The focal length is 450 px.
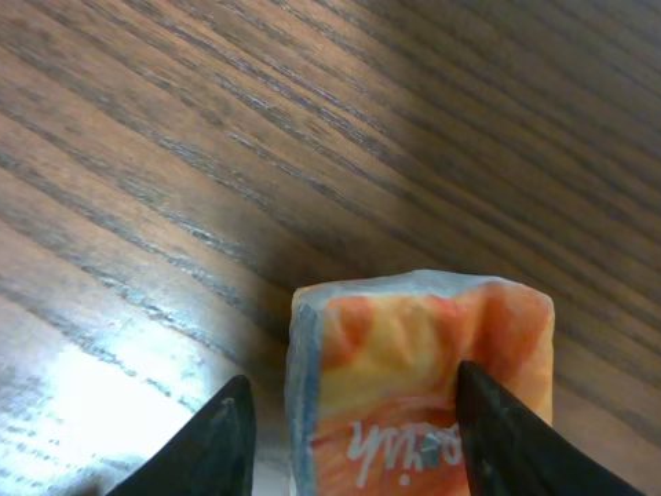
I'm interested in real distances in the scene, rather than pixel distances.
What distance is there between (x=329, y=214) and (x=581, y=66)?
7.5 centimetres

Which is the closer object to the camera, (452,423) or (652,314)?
(452,423)

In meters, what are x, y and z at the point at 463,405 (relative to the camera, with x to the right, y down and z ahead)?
(0.027, 0.031, 0.088)

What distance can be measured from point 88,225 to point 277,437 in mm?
66

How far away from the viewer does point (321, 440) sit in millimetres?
88

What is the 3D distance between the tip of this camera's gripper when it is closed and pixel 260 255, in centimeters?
3.9

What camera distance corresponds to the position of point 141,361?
10.4 cm

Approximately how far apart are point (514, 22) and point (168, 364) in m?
0.12

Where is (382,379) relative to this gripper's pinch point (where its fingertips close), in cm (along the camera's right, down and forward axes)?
(0.8, -0.8, -0.6)

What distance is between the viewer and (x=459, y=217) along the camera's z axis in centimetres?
11.0

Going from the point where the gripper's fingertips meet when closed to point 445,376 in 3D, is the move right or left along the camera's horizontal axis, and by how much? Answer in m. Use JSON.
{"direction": "right", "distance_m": 0.021}

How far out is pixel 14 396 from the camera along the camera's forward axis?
10.1cm

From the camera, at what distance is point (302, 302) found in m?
0.10

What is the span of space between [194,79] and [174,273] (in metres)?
0.04

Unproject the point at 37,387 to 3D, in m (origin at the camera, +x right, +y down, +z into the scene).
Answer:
(-0.066, 0.032, 0.102)

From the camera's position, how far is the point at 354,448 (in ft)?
0.29

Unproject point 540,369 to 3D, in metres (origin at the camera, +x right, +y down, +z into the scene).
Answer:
(0.045, 0.026, 0.095)

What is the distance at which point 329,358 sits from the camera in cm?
8.7

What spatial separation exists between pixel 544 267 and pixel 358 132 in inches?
2.30

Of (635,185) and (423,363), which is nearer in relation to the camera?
(423,363)

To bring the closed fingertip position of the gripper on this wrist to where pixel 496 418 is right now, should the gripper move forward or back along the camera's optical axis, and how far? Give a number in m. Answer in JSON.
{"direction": "back", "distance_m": 0.023}

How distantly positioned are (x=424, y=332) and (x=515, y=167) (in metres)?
0.05

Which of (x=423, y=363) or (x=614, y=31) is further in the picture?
(x=614, y=31)

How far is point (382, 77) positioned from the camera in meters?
0.11

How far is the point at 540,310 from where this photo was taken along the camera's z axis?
3.71 inches
